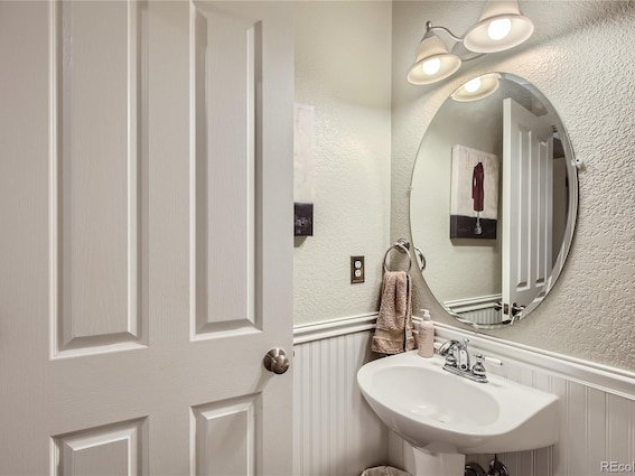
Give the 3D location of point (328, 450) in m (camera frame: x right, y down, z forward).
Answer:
(0.05, 0.89, 1.53)

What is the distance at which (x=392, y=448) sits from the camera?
1.69m

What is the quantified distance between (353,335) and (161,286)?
94cm

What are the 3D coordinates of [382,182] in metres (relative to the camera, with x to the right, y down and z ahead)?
(0.30, -0.26, 1.70)

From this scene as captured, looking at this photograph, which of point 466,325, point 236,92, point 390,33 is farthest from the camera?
point 390,33

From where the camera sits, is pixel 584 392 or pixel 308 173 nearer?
pixel 584 392

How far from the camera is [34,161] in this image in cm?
78

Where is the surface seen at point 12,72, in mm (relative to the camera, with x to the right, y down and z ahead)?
(-634, -345, 760)

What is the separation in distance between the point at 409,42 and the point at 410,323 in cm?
124

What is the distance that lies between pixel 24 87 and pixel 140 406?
0.75m

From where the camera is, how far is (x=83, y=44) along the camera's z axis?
818 mm

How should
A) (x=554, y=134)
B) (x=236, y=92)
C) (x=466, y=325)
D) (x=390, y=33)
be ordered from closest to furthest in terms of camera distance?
(x=236, y=92)
(x=554, y=134)
(x=466, y=325)
(x=390, y=33)

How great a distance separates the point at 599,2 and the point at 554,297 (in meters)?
0.88

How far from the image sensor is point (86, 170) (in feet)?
2.71

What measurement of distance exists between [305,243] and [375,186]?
46cm

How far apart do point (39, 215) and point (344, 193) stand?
108 cm

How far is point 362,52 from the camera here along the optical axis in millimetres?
1634

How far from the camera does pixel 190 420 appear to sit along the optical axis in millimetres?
941

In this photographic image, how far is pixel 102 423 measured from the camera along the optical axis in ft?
2.77

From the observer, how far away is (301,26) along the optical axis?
146cm

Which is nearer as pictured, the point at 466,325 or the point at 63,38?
the point at 63,38

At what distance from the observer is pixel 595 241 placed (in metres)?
1.09
